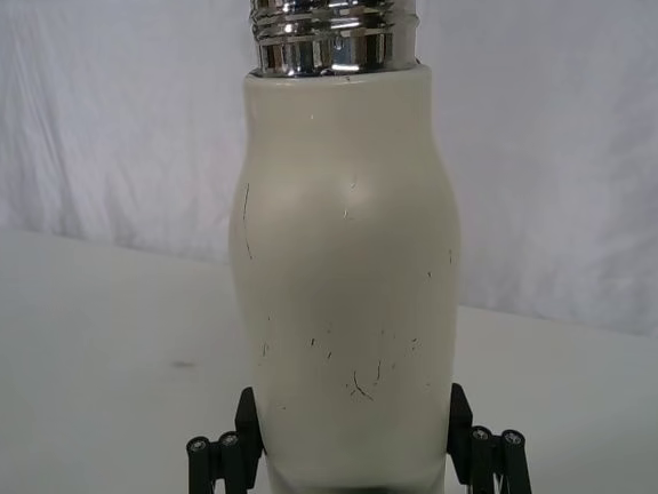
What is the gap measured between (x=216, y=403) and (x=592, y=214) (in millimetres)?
375

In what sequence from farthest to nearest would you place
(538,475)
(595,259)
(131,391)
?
(595,259), (131,391), (538,475)

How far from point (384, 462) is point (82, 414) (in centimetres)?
27.4

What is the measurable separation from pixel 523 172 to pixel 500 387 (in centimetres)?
21.2

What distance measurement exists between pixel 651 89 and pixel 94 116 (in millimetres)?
632

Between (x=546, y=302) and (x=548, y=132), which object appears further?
(x=546, y=302)

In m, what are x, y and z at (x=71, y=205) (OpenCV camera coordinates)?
(-0.397, -0.064, 0.695)

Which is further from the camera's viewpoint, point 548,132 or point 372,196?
point 548,132

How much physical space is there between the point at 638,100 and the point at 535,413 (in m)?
0.276

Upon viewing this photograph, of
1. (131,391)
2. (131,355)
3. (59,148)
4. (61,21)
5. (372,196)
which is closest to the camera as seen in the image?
(372,196)

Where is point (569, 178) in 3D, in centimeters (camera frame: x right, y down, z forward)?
(22.6, -6.4, 41.7)

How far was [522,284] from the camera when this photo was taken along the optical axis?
47.3 cm

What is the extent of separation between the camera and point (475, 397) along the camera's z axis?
0.319m

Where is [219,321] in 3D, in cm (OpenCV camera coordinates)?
(-10.3, 7.1, 42.7)

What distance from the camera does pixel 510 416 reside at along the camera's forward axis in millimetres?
299

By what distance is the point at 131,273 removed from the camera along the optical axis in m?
0.529

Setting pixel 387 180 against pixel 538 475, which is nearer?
pixel 387 180

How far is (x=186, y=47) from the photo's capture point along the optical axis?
513 mm

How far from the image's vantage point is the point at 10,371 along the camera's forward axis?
0.376 m

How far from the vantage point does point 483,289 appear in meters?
0.491

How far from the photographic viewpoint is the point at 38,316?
455mm

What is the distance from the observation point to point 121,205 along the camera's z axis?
25.77 inches

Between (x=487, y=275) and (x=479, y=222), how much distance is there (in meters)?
0.061
